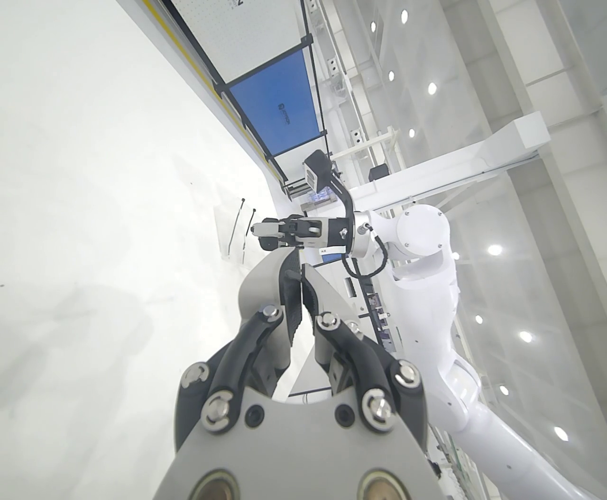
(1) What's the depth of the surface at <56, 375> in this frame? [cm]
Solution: 11.4 centimetres
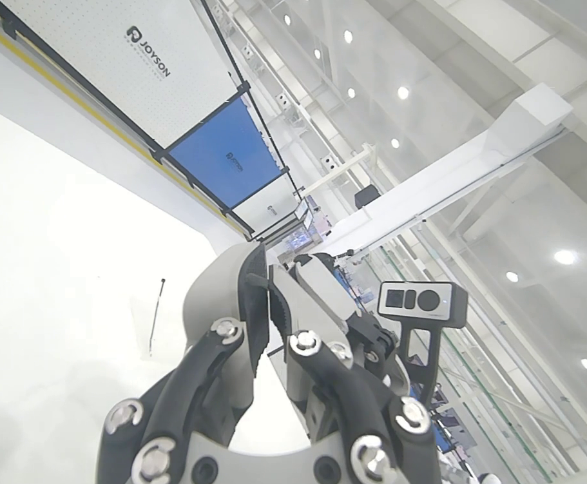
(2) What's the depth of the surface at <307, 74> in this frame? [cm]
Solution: 576.3 centimetres
